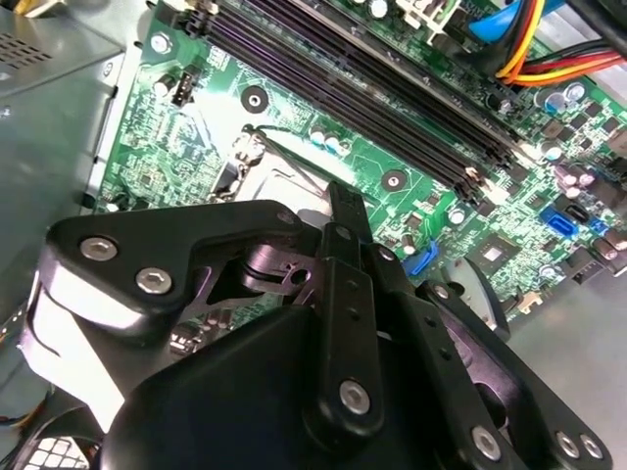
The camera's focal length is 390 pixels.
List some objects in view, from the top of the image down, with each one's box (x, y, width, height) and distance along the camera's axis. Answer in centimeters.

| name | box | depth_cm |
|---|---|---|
| green motherboard | [97, 0, 530, 300] | 18.6 |
| blue plastic connector | [468, 0, 97, 43] | 12.7 |
| black cable | [505, 0, 30, 64] | 10.9 |
| black cable | [498, 0, 32, 48] | 11.3 |
| silver metal computer case | [0, 9, 122, 311] | 12.7 |
| black cable | [525, 39, 87, 27] | 11.3 |
| blue plastic connector | [540, 207, 39, 32] | 19.0 |
| blue plastic connector | [589, 217, 20, 19] | 18.9 |
| blue plastic connector | [403, 240, 36, 36] | 20.2 |

